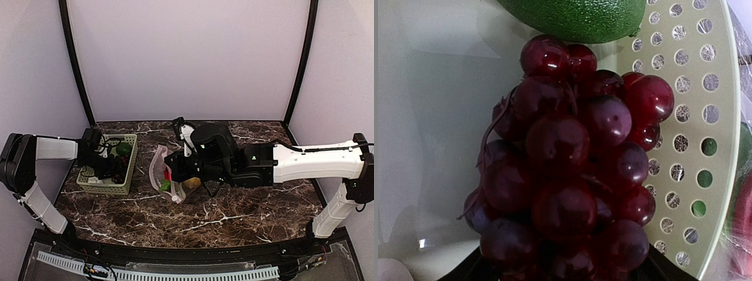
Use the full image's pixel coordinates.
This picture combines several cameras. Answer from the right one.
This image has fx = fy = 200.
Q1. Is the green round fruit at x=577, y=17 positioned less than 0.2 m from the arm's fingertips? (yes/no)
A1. Yes

